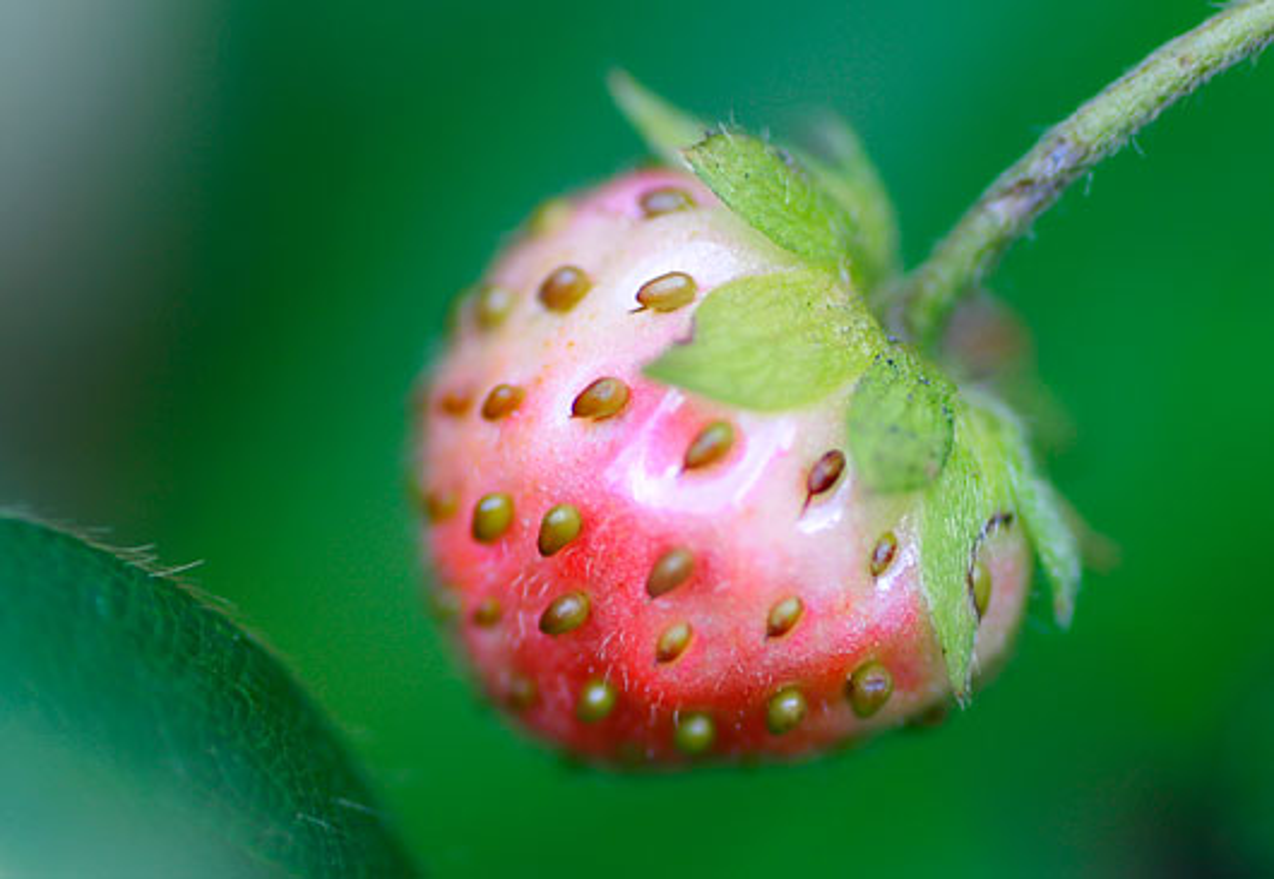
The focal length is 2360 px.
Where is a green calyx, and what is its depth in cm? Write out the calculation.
Pixel: (856, 359)
Edges: (626, 75), (1063, 623)
Size in the image = √((1063 − 626)² + (623 − 75)²) = 701 px
True size ≈ 1.5 cm
Distance = focal length × true size / size in the image = 2360 × 1.5 / 701 = 5.0 cm
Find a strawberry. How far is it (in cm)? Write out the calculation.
Pixel: (719, 469)
Edges: (551, 205), (878, 728)
Size in the image = √((878 − 551)² + (728 − 205)²) = 617 px
True size ≈ 1.3 cm
Distance = focal length × true size / size in the image = 2360 × 1.3 / 617 = 5.0 cm
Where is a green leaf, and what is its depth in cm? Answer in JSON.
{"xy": [960, 541], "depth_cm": 4.9}
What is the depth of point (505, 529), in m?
0.052
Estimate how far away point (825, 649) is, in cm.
5.0
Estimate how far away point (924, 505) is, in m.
0.049
